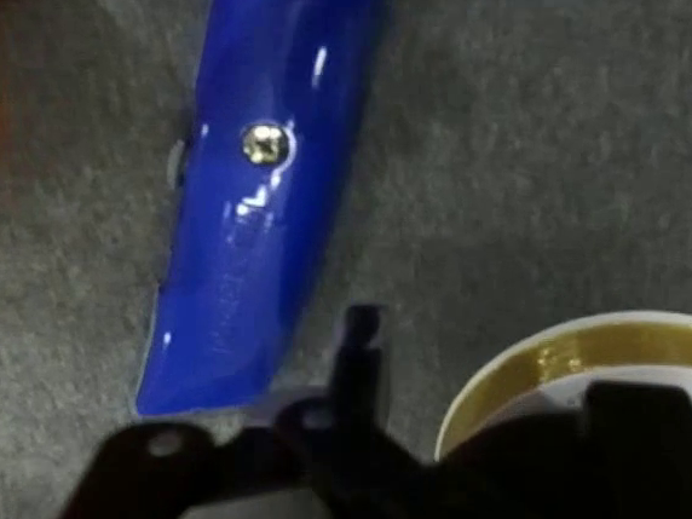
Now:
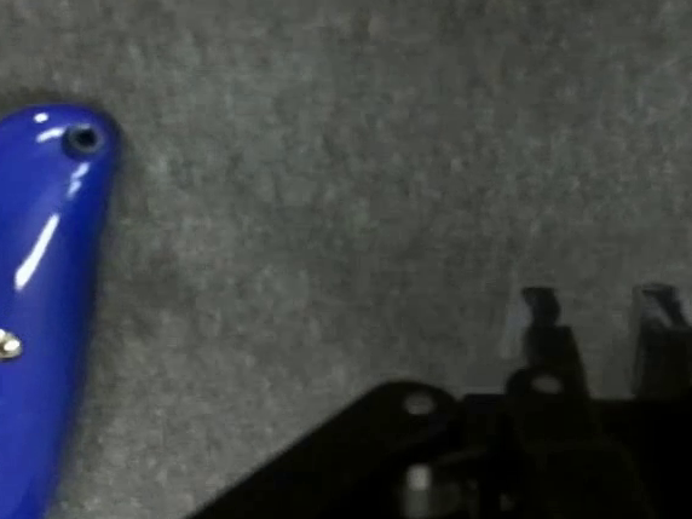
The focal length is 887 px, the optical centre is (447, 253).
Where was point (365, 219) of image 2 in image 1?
[683, 3]
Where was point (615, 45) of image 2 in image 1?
out of view
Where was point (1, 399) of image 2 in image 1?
[257, 213]
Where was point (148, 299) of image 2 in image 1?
[418, 104]
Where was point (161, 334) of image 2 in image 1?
[428, 149]
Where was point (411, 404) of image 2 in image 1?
on the gripper
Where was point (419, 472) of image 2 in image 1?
on the gripper
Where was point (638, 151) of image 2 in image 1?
out of view
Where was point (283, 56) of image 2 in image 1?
out of view
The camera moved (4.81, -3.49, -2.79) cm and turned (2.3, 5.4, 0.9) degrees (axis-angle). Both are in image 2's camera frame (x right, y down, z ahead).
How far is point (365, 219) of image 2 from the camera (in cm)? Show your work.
Match in image 1: (683, 3)
Lens distortion: small
With the camera's turn undone = (683, 3) rotated by (-2.3, -5.4, -0.9) degrees = (590, 43)
Disparity in x = 590 - 365 = 225 px
Pixels from centre = 590 - 447 = 143 px
Depth = (focal length × move right - pixels from centre × move ahead) / disparity = (887 × 4.81 - 143 × (-2.79)) / 225 = (4266.47 - (-398.97)) / 225 = 4665.44 / 225 = 20.7 cm
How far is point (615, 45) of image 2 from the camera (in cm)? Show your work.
Match in image 1: out of view, so can't triangulate
Depth ≈ 19.2 cm
